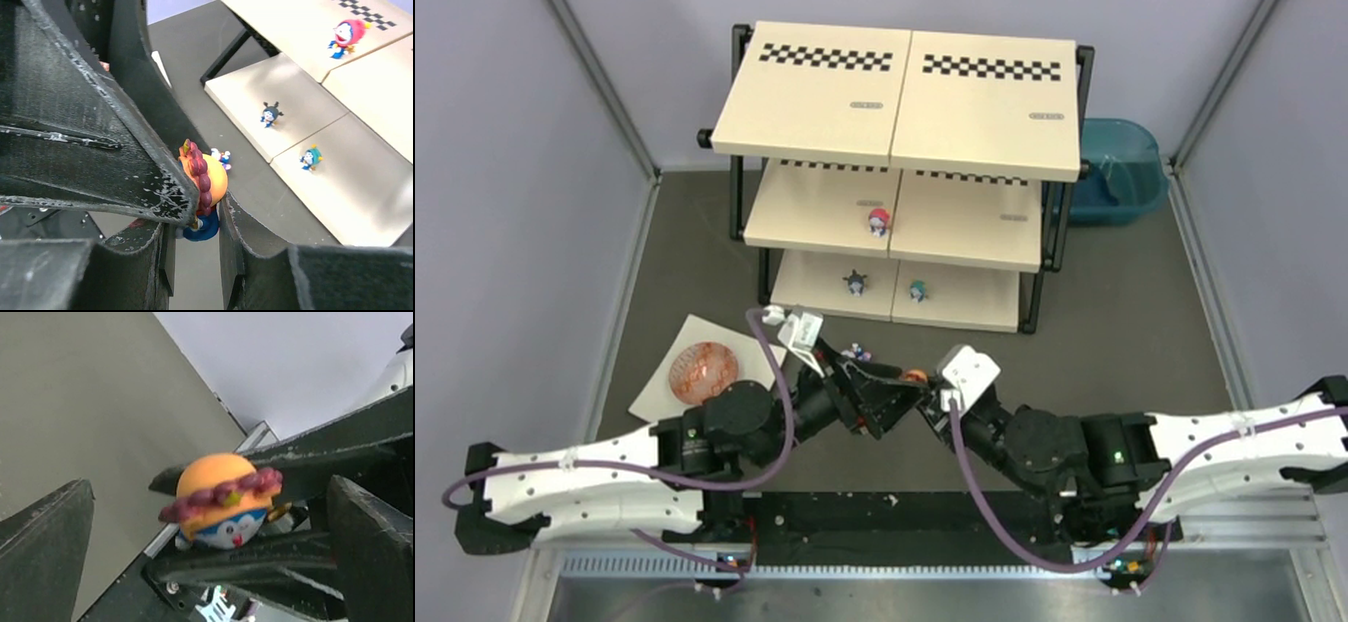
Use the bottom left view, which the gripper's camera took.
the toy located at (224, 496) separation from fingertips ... 0.7 cm
